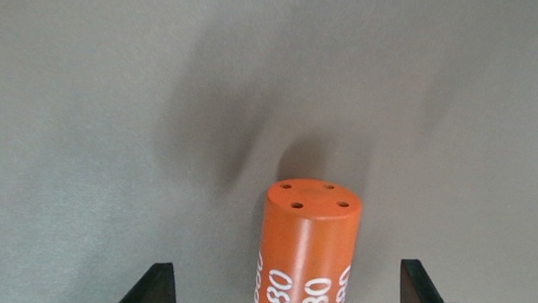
Which side of the fingers is the orange cylinder near (x=306, y=270) on, and how far over?
It's 7 mm to the right.
please estimate depth for the orange cylinder near (x=306, y=270)
I'd estimate 165 mm.
